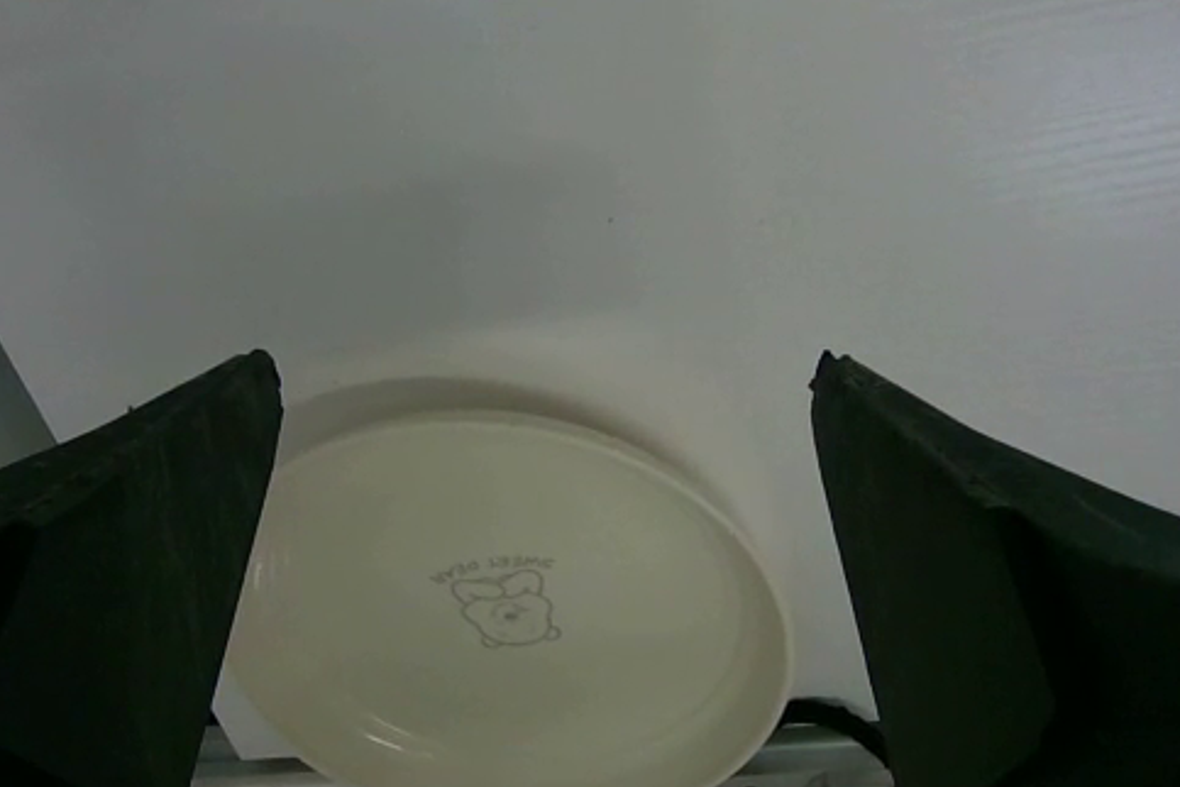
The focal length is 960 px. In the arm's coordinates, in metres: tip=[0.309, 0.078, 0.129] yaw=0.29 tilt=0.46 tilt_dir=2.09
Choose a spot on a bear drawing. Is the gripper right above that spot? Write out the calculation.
Bear drawing: at (509, 609)
Where the gripper would land: (606, 142)
Error right in the picture: about -0.035 m
Error up in the picture: about -0.177 m
Picture right, in the arm's axes = (cos(yaw), sin(yaw)) = (cos(0.29), sin(0.29)) = (0.958, 0.286)
Picture up, in the arm's axes = (-sin(yaw), cos(yaw)) = (-0.286, 0.958)
Move = error right * picture right + error up * picture up = -0.035 * (0.958, 0.286) + (-0.177) * (-0.286, 0.958) = (0.017, -0.180) m
Target = tip + move = (0.309, 0.078) + (0.017, -0.180) = (0.326, -0.102) m
Length of the move = sqrt(0.017^2 + (-0.180)^2) = 0.181 m
Lined up (within 0.02 m)? 0.181 >= 0.02, so no
